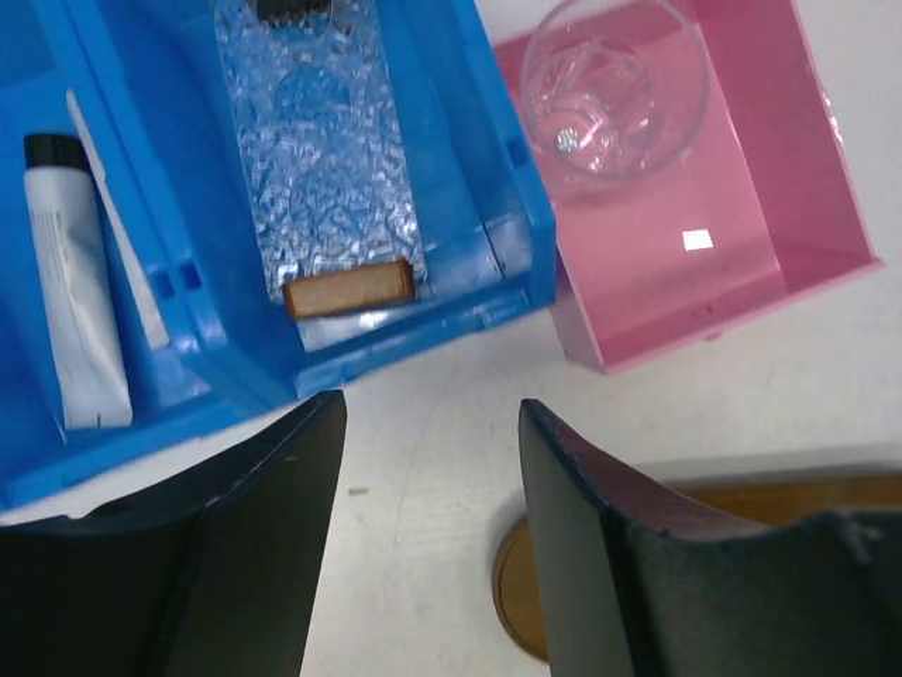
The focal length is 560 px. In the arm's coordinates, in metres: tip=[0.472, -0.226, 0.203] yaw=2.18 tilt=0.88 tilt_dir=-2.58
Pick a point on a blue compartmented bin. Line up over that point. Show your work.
Blue compartmented bin: at (138, 59)
Where the gripper would land: (424, 370)
Gap right in the picture ≈ -0.122 m
Gap up in the picture ≈ 0.135 m
Picture right, in the arm's axes = (cos(yaw), sin(yaw)) = (cos(2.18), sin(2.18)) = (-0.572, 0.820)
Picture up, in the arm's axes = (-sin(yaw), cos(yaw)) = (-0.820, -0.572)
Move = gap right * picture right + gap up * picture up = -0.122 * (-0.572, 0.820) + 0.135 * (-0.820, -0.572) = (-0.041, -0.177) m
Goal = tip + move = (0.472, -0.226) + (-0.041, -0.177) = (0.431, -0.403) m
Distance to move = sqrt((-0.041)^2 + (-0.177)^2) = 0.182 m
Lined up before moving (within 0.02 m)? 0.182 >= 0.02, so no
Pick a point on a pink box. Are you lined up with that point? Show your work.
Pink box: at (650, 282)
Where the gripper would land: (424, 370)
Gap right in the picture ≈ 0.137 m
Gap up in the picture ≈ 0.055 m
Picture right, in the arm's axes = (cos(yaw), sin(yaw)) = (cos(2.18), sin(2.18)) = (-0.572, 0.820)
Picture up, in the arm's axes = (-sin(yaw), cos(yaw)) = (-0.820, -0.572)
Move = gap right * picture right + gap up * picture up = 0.137 * (-0.572, 0.820) + 0.055 * (-0.820, -0.572) = (-0.123, 0.081) m
Goal = tip + move = (0.472, -0.226) + (-0.123, 0.081) = (0.349, -0.145) m
Distance to move = sqrt((-0.123)^2 + 0.081^2) = 0.147 m
Lined up (within 0.02 m)? 0.147 >= 0.02, so no
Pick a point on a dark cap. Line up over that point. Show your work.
Dark cap: at (45, 148)
Where the gripper would land: (424, 370)
Gap right in the picture ≈ -0.199 m
Gap up in the picture ≈ 0.117 m
Picture right, in the arm's axes = (cos(yaw), sin(yaw)) = (cos(2.18), sin(2.18)) = (-0.572, 0.820)
Picture up, in the arm's axes = (-sin(yaw), cos(yaw)) = (-0.820, -0.572)
Move = gap right * picture right + gap up * picture up = -0.199 * (-0.572, 0.820) + 0.117 * (-0.820, -0.572) = (0.018, -0.230) m
Goal = tip + move = (0.472, -0.226) + (0.018, -0.230) = (0.490, -0.456) m
Distance to move = sqrt(0.018^2 + (-0.230)^2) = 0.231 m
Lined up before moving (within 0.02 m)? 0.231 >= 0.02, so no
